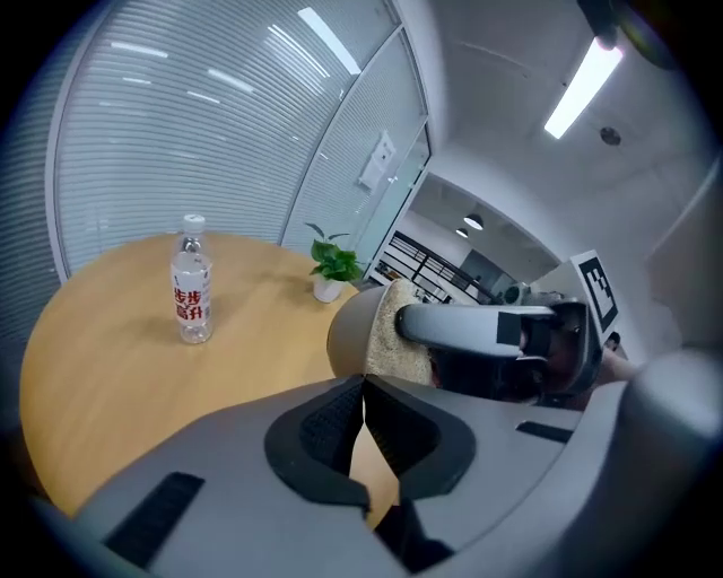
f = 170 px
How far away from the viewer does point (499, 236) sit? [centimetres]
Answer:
307.0 centimetres.
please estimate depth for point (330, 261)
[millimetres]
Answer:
511 millimetres.
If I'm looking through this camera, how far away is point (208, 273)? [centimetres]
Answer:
20.6 centimetres.
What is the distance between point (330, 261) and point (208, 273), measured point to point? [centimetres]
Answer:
34.0 centimetres.
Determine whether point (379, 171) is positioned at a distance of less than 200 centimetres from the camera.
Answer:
Yes.
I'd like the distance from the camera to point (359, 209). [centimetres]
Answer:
158.8 centimetres.
